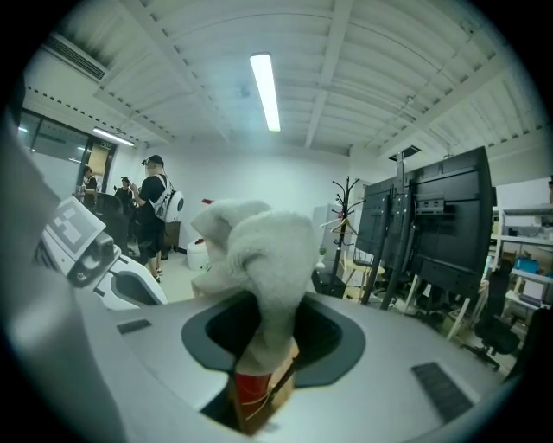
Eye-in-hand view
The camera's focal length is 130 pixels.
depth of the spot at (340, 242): 1.25 m
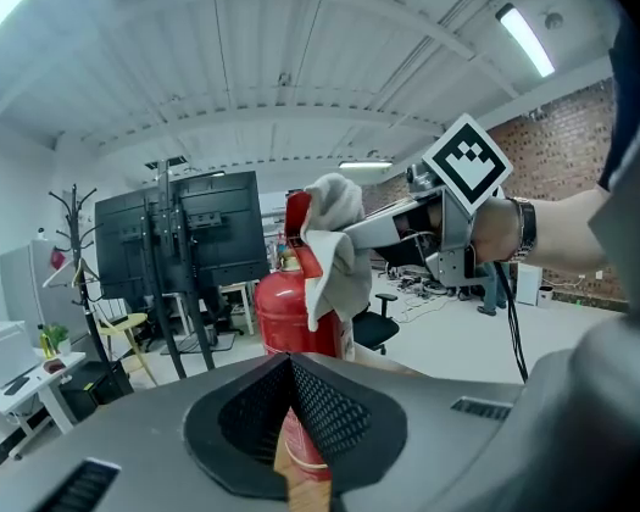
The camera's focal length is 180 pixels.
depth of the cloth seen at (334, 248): 0.17 m
